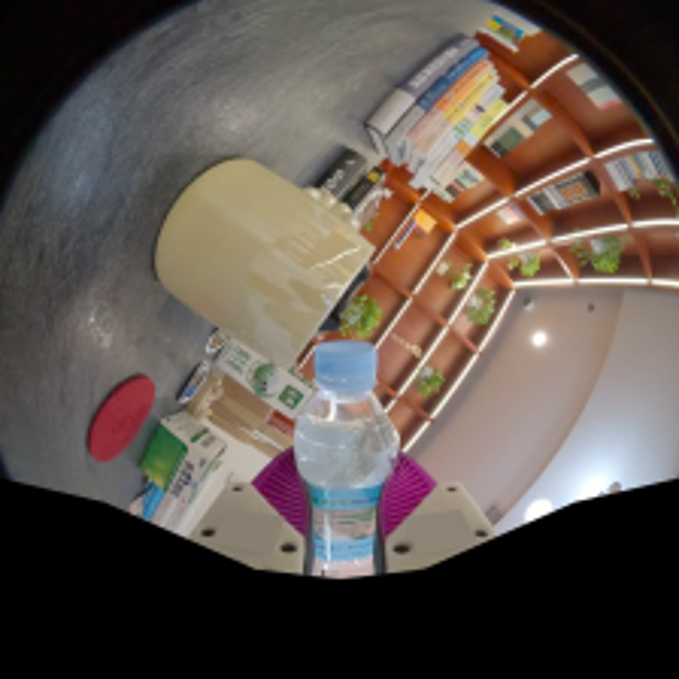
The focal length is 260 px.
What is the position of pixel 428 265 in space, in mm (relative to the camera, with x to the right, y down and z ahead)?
(810, -672, 2292)

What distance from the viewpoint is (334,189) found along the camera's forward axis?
0.754ft

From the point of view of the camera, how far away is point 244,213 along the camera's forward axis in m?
0.09

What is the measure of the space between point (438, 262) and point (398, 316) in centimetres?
61.5

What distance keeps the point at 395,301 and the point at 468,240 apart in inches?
35.51

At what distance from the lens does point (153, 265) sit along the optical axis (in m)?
0.10

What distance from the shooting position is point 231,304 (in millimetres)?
103

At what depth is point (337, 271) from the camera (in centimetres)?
10.2

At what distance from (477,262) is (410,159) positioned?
2.39 meters

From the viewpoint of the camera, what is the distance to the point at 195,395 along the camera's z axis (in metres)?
0.30

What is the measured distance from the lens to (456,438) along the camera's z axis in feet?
6.90

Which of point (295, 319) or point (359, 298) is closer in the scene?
point (295, 319)

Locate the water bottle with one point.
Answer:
(344, 450)

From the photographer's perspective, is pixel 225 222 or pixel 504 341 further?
pixel 504 341

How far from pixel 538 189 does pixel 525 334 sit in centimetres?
139.2

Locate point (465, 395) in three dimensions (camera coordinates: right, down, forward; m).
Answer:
(1.189, 0.551, 2.302)

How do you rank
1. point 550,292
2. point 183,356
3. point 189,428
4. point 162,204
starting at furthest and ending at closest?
point 550,292, point 189,428, point 183,356, point 162,204

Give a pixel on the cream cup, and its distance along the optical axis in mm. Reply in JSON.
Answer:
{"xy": [256, 256], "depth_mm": 96}

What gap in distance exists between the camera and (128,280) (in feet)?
0.30
